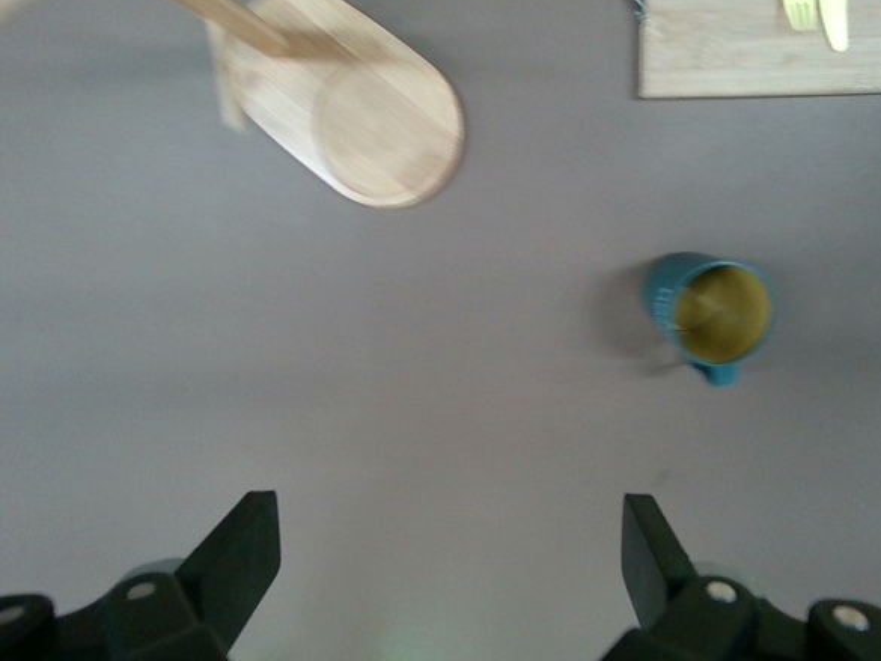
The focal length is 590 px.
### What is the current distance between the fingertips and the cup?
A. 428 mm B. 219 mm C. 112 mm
A.

